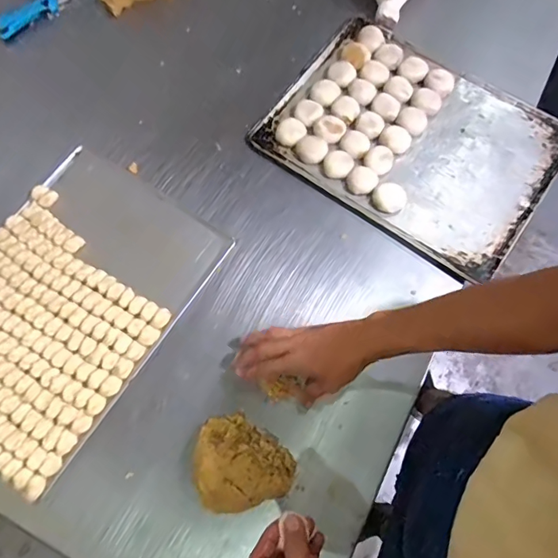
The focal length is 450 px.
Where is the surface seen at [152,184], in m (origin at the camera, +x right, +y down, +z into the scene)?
(-0.213, -0.161, 0.765)

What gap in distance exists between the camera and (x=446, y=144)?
0.775 m

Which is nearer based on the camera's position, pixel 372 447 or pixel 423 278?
pixel 372 447

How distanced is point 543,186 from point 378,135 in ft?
0.947

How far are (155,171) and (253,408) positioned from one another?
1.409 ft

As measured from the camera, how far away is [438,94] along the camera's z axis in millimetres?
787

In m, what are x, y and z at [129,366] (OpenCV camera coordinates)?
(-0.221, 0.130, 0.669)

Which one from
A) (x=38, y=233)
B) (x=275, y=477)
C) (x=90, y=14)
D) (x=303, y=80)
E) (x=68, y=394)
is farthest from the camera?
(x=90, y=14)

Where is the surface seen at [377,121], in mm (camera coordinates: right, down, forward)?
(172, -273, 767)

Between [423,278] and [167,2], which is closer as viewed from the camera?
[423,278]

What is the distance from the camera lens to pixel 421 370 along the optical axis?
65.3 centimetres

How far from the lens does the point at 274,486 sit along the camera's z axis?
57.9cm

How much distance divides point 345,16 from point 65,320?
2.530 feet

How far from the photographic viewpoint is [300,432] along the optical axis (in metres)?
0.637

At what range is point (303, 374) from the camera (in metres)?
0.573

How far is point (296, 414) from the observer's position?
64.3cm

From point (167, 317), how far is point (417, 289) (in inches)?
15.54

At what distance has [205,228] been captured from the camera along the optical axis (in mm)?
749

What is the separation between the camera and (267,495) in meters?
0.582

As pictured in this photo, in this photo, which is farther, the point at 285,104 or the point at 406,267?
the point at 285,104

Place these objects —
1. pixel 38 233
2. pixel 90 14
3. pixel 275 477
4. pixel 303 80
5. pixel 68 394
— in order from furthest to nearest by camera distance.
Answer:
pixel 90 14, pixel 303 80, pixel 38 233, pixel 68 394, pixel 275 477

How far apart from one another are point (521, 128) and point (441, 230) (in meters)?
0.255

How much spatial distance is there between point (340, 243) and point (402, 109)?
27.1cm
